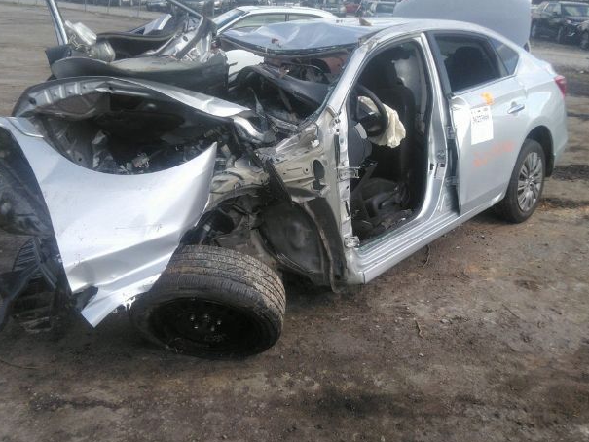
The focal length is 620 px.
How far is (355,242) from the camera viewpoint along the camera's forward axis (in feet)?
11.3

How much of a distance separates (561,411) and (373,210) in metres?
1.69

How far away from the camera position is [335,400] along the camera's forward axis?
300 cm

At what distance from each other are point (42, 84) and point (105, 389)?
1599 millimetres

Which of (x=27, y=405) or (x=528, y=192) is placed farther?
(x=528, y=192)

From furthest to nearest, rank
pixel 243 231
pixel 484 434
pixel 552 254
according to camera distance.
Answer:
pixel 552 254 > pixel 243 231 > pixel 484 434

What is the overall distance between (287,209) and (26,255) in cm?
164

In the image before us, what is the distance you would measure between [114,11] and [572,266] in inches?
1289

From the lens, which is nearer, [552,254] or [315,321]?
[315,321]

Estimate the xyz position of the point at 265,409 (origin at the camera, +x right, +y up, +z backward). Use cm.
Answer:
(-14, -88, -294)

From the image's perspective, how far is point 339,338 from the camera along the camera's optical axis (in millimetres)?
3532

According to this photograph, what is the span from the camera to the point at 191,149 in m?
3.48

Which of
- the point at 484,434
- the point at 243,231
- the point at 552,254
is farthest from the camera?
the point at 552,254

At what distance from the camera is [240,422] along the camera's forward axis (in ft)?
9.35

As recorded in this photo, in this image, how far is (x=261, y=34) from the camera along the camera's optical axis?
430 cm

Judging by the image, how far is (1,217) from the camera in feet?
9.88

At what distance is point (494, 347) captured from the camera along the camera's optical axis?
348cm

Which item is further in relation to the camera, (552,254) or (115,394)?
(552,254)

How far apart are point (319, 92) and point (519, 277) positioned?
196 cm

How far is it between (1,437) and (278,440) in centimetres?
119

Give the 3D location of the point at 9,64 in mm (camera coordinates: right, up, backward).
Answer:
(-6276, 3439, -13509)

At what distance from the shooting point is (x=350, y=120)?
145 inches

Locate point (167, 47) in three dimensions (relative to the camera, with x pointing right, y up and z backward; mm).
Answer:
(-788, 1082, -3824)
